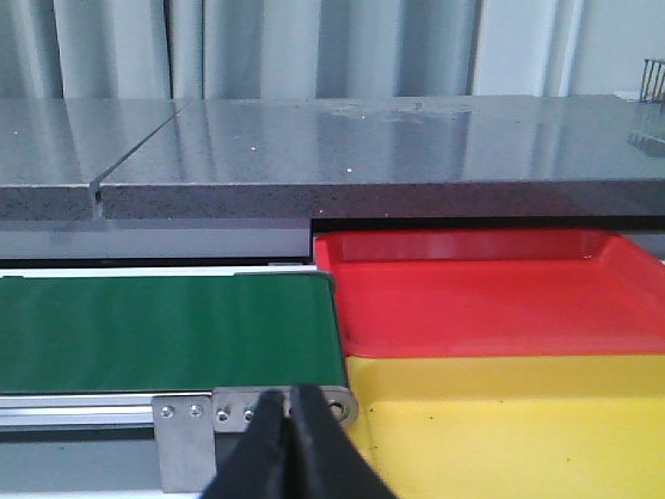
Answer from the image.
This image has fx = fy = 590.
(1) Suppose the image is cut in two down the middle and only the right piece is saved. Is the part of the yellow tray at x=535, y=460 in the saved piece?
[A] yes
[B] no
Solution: [A]
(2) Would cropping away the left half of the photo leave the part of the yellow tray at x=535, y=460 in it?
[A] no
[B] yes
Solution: [B]
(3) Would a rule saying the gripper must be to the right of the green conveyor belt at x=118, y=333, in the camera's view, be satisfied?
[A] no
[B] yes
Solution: [B]
